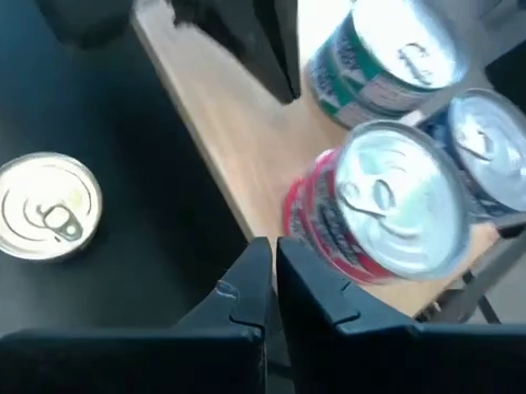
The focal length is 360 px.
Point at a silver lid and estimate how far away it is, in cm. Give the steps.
Position in the image: (399, 189)
Edge pixels: (386, 121), (417, 278)
Size in pixels = √((417 − 386)² + (278 − 121)²) = 160 px
True size ≈ 8.7 cm
Distance = focal length × true size / size in pixels = 360 × 8.7 / 160 = 19.6 cm
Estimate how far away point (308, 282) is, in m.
0.074
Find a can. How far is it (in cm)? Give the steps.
Position in the image: (39, 201)
Edge pixels: (39, 152), (39, 261)
Size in pixels = 261 − 152 = 109 px
True size ≈ 8.8 cm
Distance = focal length × true size / size in pixels = 360 × 8.8 / 109 = 29.1 cm
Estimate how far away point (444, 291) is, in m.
0.234
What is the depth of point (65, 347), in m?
0.033
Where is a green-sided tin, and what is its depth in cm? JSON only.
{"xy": [399, 56], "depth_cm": 23.0}
